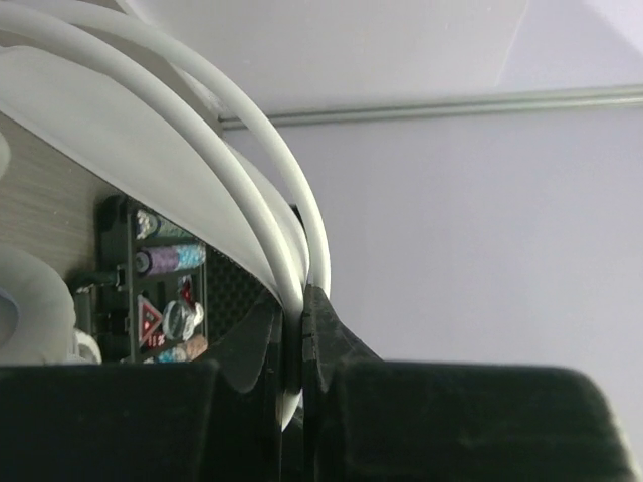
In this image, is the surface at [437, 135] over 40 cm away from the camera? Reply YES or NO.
YES
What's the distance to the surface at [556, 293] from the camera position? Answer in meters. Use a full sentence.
The distance between the lens and the surface at [556, 293] is 0.840 m.
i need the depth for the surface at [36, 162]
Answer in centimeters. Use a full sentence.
The distance between the lens and the surface at [36, 162] is 46.0 cm.
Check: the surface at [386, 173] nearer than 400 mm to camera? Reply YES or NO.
NO
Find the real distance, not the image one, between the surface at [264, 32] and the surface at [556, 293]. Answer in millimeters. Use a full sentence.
The distance of the surface at [264, 32] from the surface at [556, 293] is about 708 mm.
